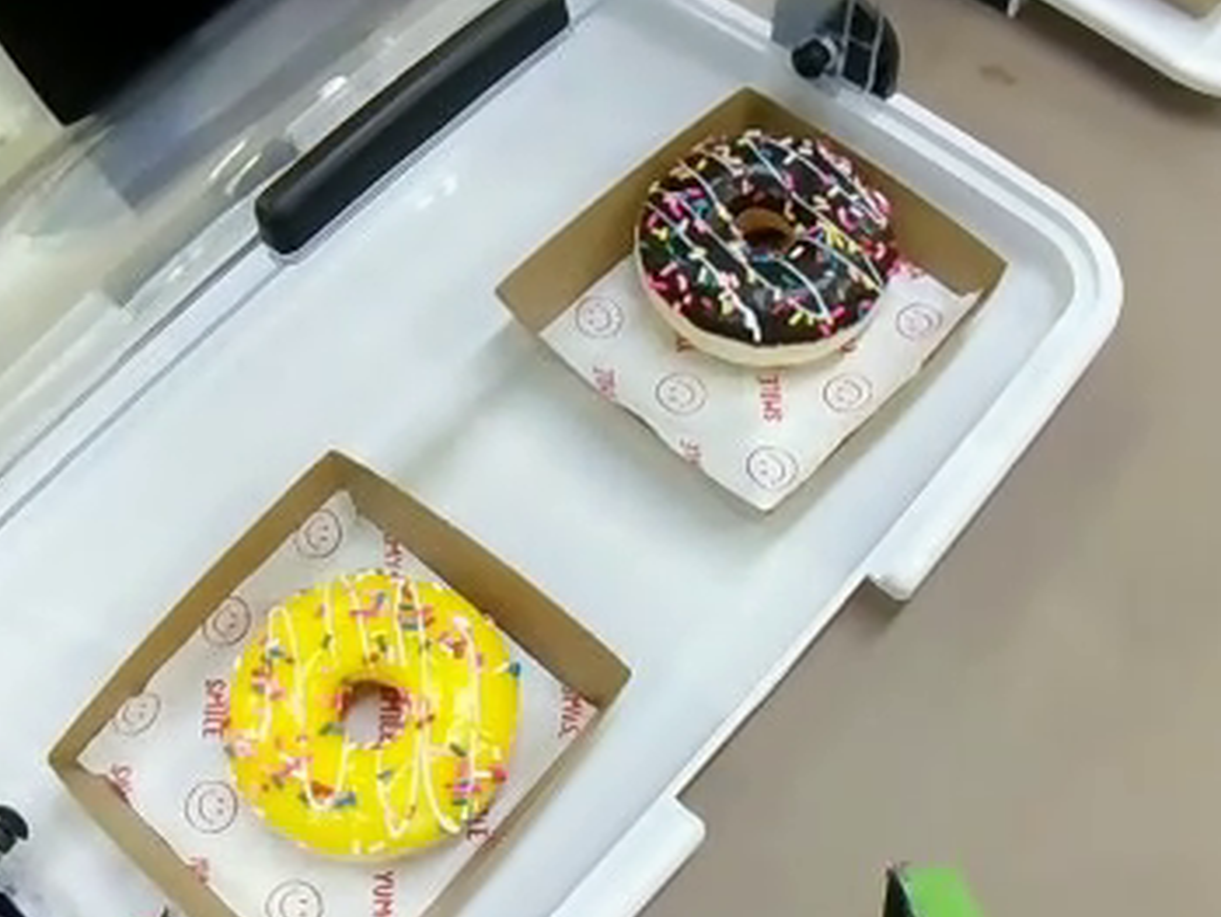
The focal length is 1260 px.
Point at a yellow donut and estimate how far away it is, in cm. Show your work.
Pixel: (343, 796)
Opposite edges: (228, 714), (514, 714)
Size in the image = 514 - 228 = 286 px
Real size ≈ 8.9 cm
Depth = focal length × real size / size in the image = 1260 × 8.9 / 286 = 39.2 cm
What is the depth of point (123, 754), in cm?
40.8
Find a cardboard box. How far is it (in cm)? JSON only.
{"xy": [465, 570], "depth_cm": 41.5}
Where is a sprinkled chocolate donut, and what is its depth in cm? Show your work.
Pixel: (762, 249)
Opposite edges: (638, 229), (883, 267)
Size in the image = √((883 - 638)² + (267 - 229)²) = 248 px
Real size ≈ 8.9 cm
Depth = focal length × real size / size in the image = 1260 × 8.9 / 248 = 45.2 cm
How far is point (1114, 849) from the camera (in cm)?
38.1
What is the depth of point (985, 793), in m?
0.39
